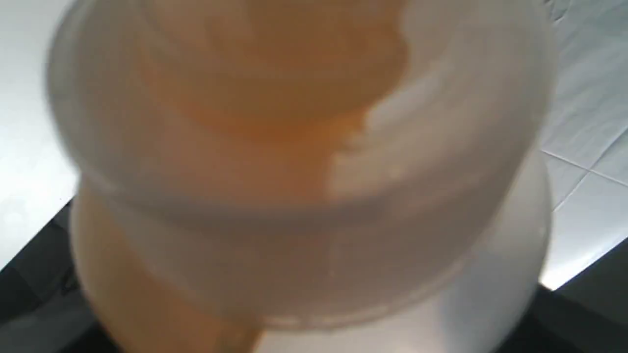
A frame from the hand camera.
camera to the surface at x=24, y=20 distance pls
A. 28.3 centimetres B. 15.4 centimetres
A. 28.3 centimetres
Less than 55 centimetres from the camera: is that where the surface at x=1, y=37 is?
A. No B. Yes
B. Yes
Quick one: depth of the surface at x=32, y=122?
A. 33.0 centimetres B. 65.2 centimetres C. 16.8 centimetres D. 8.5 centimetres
A. 33.0 centimetres
